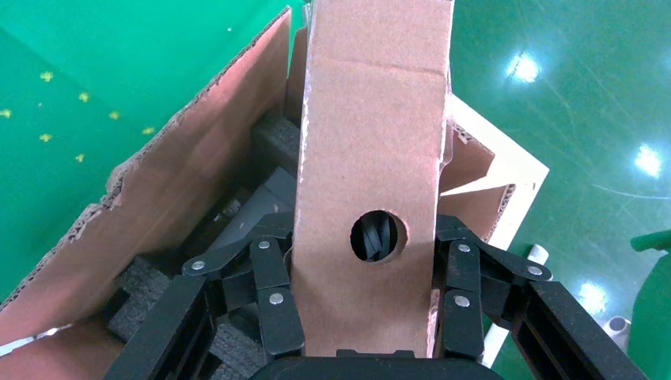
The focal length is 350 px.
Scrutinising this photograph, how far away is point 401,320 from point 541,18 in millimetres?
776

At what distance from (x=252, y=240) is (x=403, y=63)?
0.08 m

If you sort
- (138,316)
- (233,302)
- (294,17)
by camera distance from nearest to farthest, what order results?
1. (233,302)
2. (138,316)
3. (294,17)

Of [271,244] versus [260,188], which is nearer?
[271,244]

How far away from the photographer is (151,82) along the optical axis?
0.49 metres

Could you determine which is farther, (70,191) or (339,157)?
(70,191)

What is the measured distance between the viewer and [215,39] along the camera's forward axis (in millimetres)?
511

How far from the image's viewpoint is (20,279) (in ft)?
1.46

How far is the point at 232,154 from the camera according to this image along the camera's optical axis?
1.581 ft

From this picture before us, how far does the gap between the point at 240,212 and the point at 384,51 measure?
18.10 inches

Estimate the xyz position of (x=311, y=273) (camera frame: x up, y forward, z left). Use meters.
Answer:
(-0.028, 0.120, 0.009)

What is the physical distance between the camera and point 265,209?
0.55m

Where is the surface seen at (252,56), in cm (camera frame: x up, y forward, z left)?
(13.5, 33.9, 8.4)

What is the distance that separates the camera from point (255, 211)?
543mm

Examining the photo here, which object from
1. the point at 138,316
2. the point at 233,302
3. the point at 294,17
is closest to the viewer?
the point at 233,302

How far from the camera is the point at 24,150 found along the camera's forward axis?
1.495 ft

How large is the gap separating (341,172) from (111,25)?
54.1cm

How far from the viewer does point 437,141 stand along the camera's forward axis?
0.12m

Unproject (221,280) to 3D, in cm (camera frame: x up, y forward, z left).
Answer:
(-2.7, 10.8, 3.7)

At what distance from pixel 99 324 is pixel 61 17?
41.9 cm

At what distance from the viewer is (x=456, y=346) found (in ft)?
0.26

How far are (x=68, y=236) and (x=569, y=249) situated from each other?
0.77 meters

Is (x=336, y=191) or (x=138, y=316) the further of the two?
(x=138, y=316)
